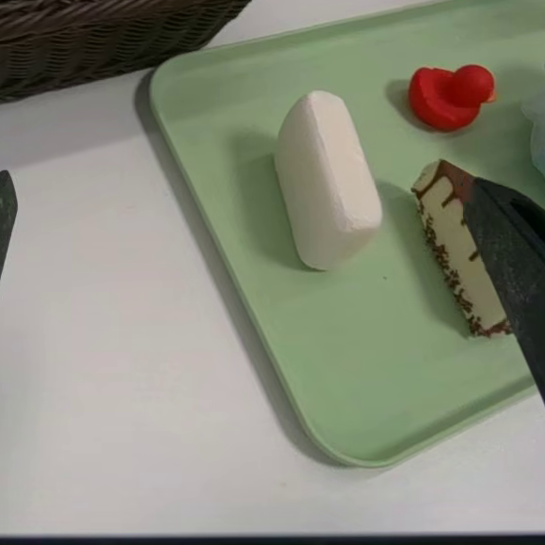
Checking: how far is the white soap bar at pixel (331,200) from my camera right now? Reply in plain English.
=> Relative to the camera, the white soap bar at pixel (331,200) sits at a depth of 0.304 m.
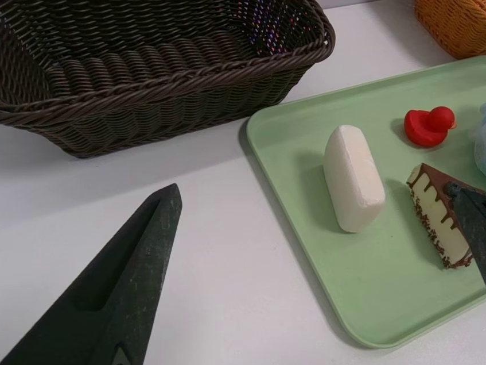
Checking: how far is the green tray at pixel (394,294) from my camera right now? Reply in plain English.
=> Relative to the camera, the green tray at pixel (394,294) sits at a depth of 0.325 m.
